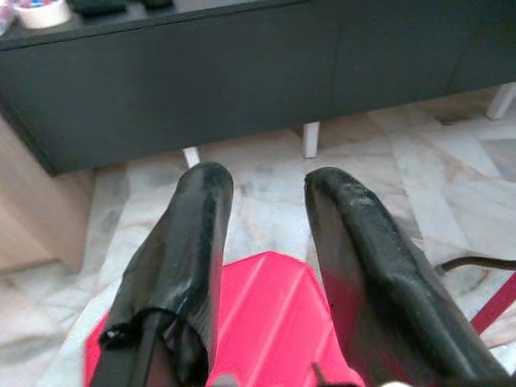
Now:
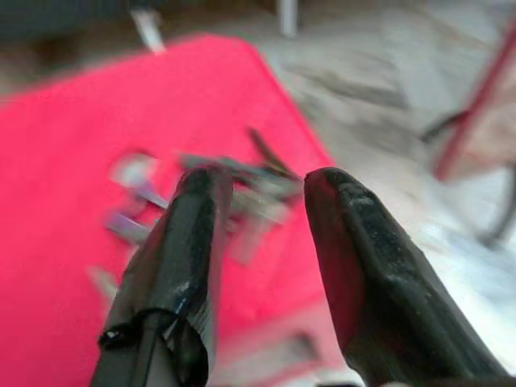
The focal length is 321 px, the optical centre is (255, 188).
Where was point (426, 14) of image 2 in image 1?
[431, 144]
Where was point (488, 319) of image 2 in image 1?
out of view
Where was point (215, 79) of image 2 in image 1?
[290, 305]
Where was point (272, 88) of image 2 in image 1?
hidden
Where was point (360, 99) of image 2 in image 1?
hidden
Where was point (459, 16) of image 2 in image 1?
[460, 148]
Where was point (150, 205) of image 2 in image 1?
out of view
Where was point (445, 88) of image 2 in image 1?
[452, 217]
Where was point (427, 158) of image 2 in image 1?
hidden
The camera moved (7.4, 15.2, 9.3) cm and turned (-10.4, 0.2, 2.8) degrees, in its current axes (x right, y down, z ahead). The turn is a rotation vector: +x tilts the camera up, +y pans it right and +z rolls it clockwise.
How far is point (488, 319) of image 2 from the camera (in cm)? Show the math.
Same point in image 1: out of view, so can't triangulate
Estimated depth: about 54.5 cm
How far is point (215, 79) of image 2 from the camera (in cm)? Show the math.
Same point in image 1: (290, 305)
Lens distortion: small
With the camera's turn undone = (290, 305) rotated by (10.4, -0.2, -2.8) degrees = (291, 241)
Shift in y = 241 - 79 = 162 px
Pixels from centre = 241 - 188 = 53 px
Depth = (focal length * move down - pixels from centre * move ahead) / shift = (321 * 15.2 - 53 * 9.3) / 162 = (4879.2 - 492.9) / 162 = 4386.3 / 162 = 27.1 cm
